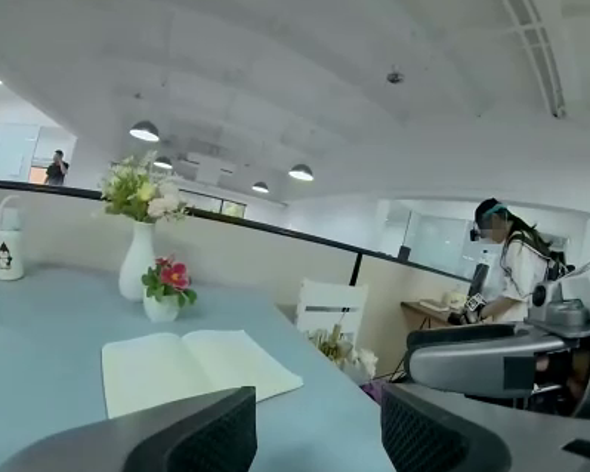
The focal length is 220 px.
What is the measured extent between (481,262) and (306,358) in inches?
123.81

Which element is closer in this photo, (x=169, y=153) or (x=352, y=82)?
(x=352, y=82)

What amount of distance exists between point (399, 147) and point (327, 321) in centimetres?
415.6

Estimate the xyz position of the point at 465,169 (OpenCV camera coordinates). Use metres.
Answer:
(2.588, -1.147, 2.922)

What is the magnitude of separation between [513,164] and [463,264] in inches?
82.61

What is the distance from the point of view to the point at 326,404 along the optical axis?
28.2 centimetres

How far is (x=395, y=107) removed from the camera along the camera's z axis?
3.436 m

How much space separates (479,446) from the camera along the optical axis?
0.027 meters

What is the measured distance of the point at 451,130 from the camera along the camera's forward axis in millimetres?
3124

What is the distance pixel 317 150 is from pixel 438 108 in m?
2.679

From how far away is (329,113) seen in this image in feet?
13.476

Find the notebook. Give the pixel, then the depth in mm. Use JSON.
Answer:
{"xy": [197, 369], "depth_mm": 299}

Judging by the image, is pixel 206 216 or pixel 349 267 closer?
pixel 206 216

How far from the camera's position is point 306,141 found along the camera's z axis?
16.067 feet

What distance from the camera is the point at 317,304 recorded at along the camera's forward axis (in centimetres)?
86.1

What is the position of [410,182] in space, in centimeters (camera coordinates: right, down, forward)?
(204.4, -102.2, 374.2)

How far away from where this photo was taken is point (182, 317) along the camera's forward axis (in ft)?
1.589

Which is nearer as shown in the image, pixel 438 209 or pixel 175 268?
pixel 175 268
